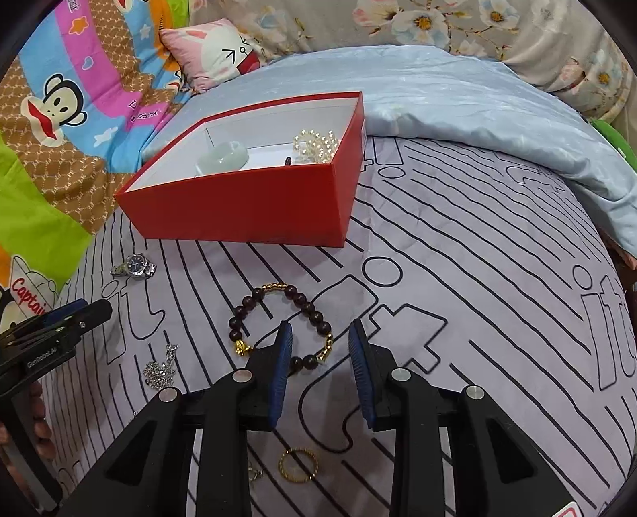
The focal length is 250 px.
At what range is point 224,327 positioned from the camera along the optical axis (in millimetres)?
149

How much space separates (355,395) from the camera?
0.369 ft

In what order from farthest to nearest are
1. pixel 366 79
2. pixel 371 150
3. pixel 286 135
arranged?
pixel 366 79, pixel 286 135, pixel 371 150

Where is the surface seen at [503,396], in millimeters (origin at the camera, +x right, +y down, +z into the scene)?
(100, 73, 90)

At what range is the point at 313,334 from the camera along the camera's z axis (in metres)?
0.138

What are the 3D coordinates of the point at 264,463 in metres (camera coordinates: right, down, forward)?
(-0.029, 0.106, 0.095)

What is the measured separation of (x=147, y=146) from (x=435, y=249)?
522 millimetres

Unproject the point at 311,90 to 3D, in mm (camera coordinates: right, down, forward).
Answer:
(-12, -297, 367)

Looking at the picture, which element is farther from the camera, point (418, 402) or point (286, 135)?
point (286, 135)

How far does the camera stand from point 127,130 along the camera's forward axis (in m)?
0.395

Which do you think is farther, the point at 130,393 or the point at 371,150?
the point at 371,150

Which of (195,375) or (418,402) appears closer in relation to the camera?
(418,402)

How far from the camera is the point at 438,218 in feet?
0.581

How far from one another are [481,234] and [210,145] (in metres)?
0.359

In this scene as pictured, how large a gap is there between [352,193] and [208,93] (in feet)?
2.384

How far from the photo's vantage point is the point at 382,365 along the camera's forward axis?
84 millimetres

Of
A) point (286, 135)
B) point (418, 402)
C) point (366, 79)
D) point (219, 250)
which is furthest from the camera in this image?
point (366, 79)

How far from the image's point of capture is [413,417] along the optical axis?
0.182 ft

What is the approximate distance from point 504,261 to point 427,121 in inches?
7.50

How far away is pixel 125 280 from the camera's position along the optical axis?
199 mm

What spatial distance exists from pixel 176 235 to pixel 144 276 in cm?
5.1

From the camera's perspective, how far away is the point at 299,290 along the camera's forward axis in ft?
0.514

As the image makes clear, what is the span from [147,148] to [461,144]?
20.77 inches
